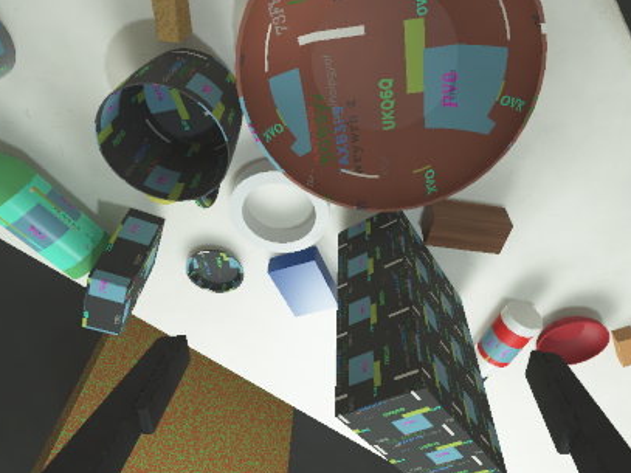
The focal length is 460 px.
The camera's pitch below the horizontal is 51°.
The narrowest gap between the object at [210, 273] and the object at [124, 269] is 3 cm.
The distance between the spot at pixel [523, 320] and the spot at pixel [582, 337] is 13 cm.
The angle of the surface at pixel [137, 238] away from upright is 0°.
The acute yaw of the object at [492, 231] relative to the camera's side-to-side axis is 7°.
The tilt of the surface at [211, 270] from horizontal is 0°.
